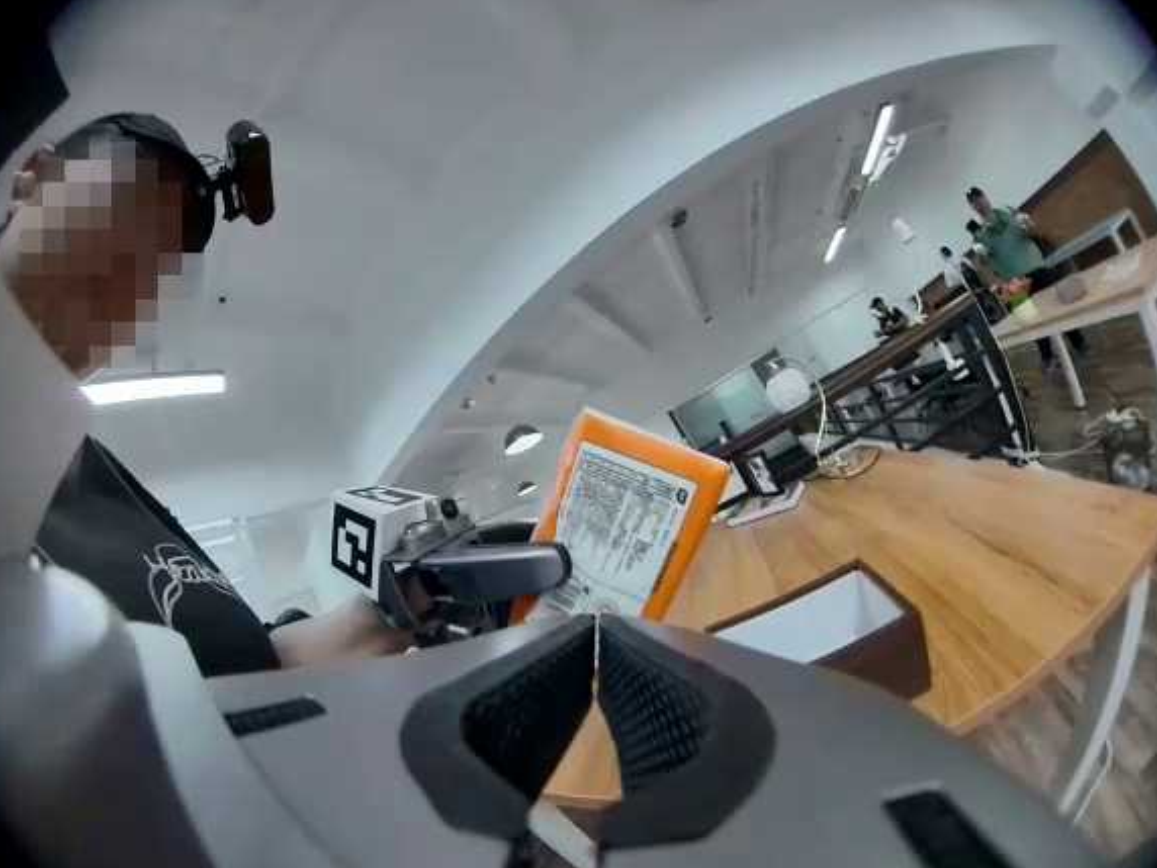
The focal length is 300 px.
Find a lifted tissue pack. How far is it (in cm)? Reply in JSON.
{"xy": [621, 508], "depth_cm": 16.9}
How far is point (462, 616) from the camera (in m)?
0.20
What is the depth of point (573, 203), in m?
1.36
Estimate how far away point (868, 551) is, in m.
0.39
